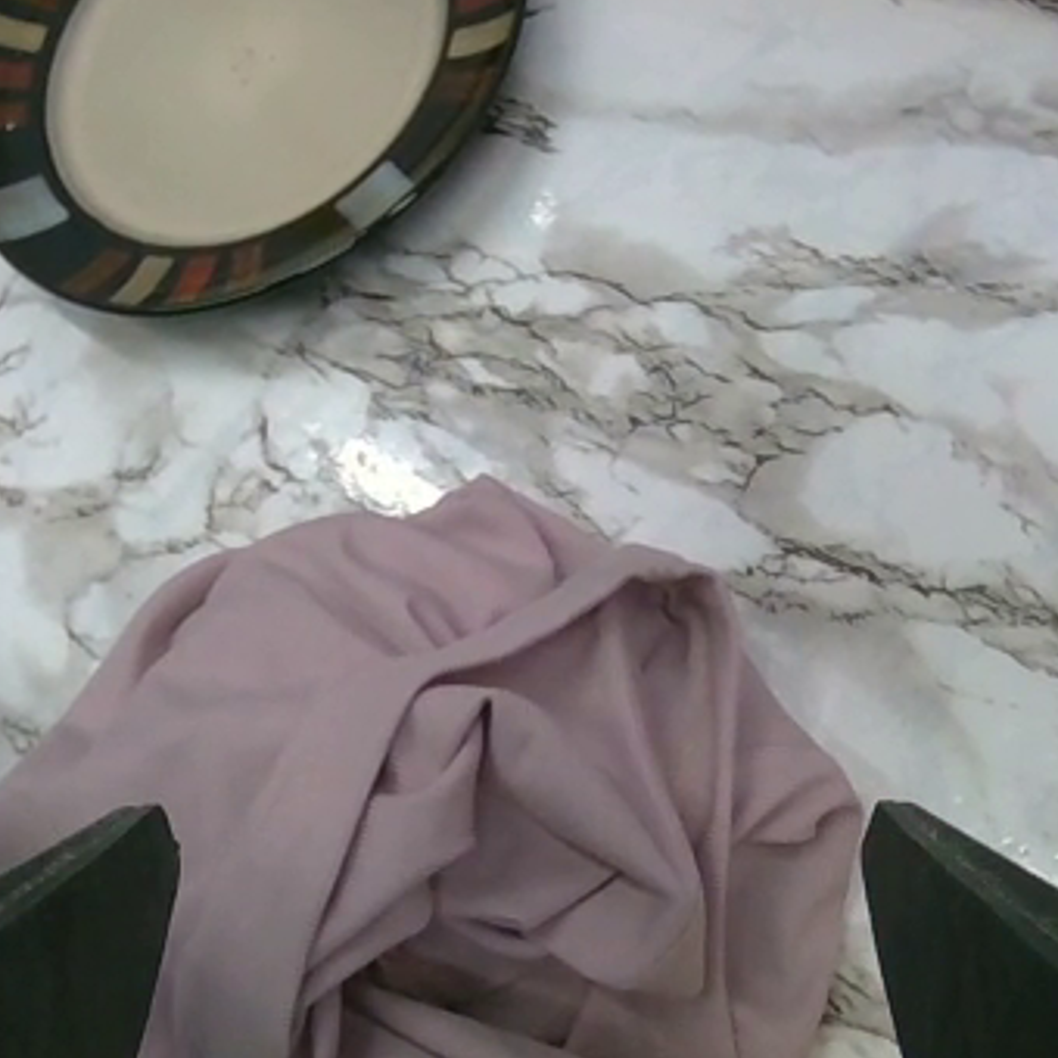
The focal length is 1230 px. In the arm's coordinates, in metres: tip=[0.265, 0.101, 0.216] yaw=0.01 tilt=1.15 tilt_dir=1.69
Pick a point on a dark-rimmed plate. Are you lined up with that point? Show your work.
Dark-rimmed plate: pixel (32, 216)
Going straight down, the gripper lands at: (691, 917)
Gap right in the image ≈ -0.229 m
Gap up in the image ≈ 0.255 m
Image right, in the arm's axes = (cos(yaw), sin(yaw)) = (cos(0.01), sin(0.01)) = (1.000, 0.010)
Image up, in the arm's axes = (-sin(yaw), cos(yaw)) = (-0.010, 1.000)
Move = gap right × image right + gap up × image up = -0.229 × (1.000, 0.010) + 0.255 × (-0.010, 1.000) = (-0.232, 0.253) m
Target = tip + move = (0.265, 0.101) + (-0.232, 0.253) = (0.033, 0.354) m
Distance to move = √((-0.232)² + 0.253²) = 0.343 m
Lined up (within 0.02 m)? 0.343 ≥ 0.02, so no
